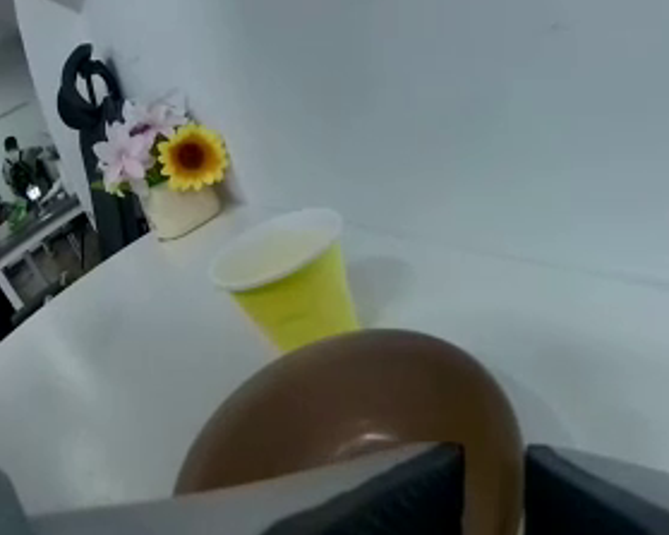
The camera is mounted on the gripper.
Check: the point at <360, 368> nearer than 80 mm to camera?
a. Yes
b. No
b

Camera-to-point at <571, 329> range?
a. 114 mm
b. 167 mm
b

Please report the distance between the lens and the point at <487, 27>.
a. 168 mm
b. 301 mm
a

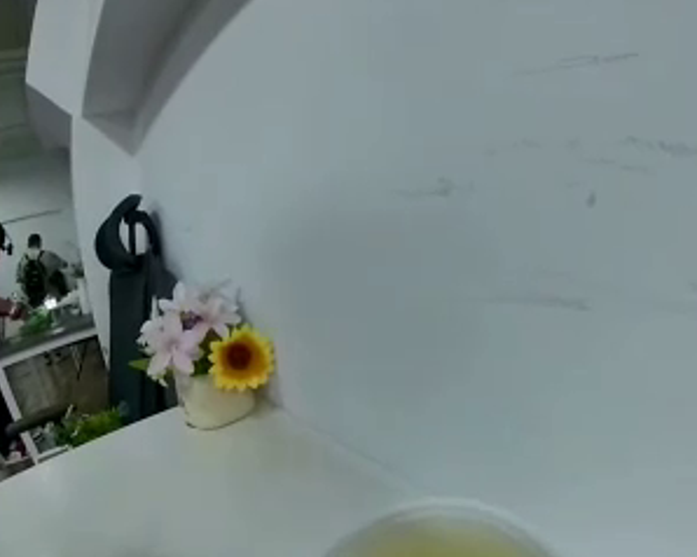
Check: the point at <328, 310> nearer than 900 mm to camera?
a. No
b. Yes
b

Camera-to-point at <599, 401> range?
a. 165 mm
b. 109 mm
a

Please report the distance between the lens and the point at <473, 157>.
a. 231 mm
b. 55 mm
c. 113 mm
a

